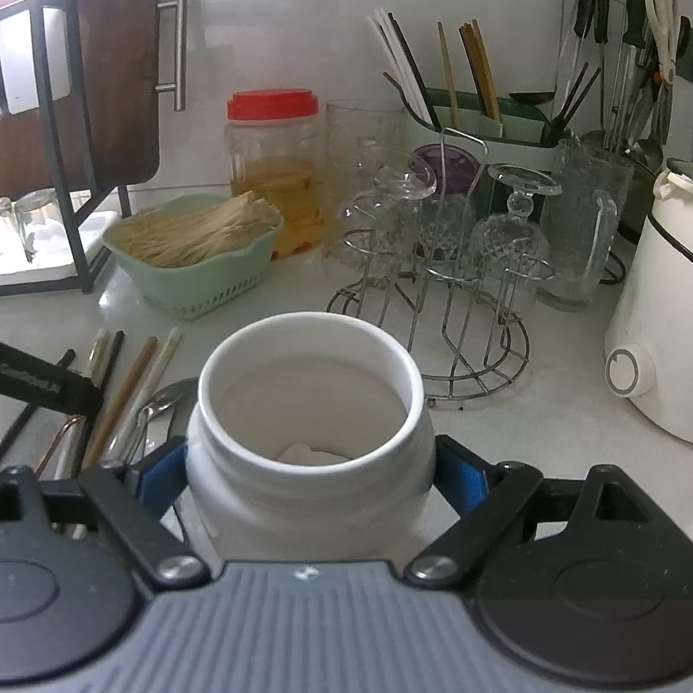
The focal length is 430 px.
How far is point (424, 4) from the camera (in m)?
0.362
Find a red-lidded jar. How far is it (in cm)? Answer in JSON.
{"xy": [270, 132], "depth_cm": 38.1}
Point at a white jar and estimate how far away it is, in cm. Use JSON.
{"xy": [329, 382], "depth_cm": 14.5}
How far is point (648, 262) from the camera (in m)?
0.245
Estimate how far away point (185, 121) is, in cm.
44.6
